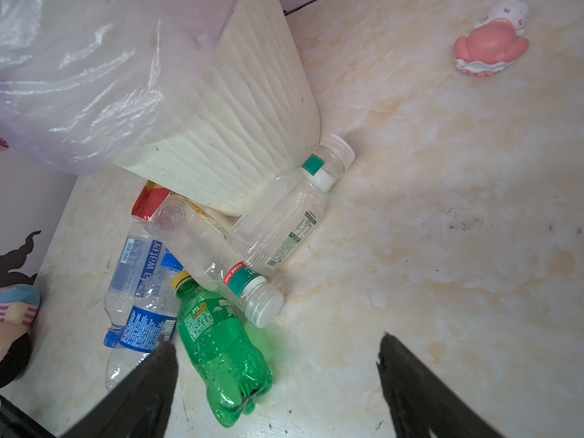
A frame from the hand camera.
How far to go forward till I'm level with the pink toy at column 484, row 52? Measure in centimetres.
23.0 centimetres
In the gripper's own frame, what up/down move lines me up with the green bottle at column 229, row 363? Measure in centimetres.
down: 13.9 centimetres
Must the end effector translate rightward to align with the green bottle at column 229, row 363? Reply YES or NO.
NO
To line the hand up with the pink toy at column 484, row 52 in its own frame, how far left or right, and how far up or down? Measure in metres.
right: 0.206 metres, up: 0.111 metres
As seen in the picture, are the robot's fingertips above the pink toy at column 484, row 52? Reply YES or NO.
NO
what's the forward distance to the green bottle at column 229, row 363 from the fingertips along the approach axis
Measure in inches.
3.5 inches
